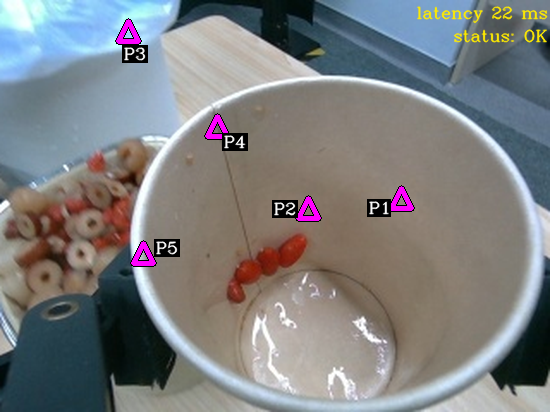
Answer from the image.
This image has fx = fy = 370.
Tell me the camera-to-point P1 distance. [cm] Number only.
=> 10.9
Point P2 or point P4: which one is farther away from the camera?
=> point P2
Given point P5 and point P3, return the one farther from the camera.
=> point P3
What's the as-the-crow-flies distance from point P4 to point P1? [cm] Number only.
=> 5.7
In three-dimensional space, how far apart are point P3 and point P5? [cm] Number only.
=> 25.5
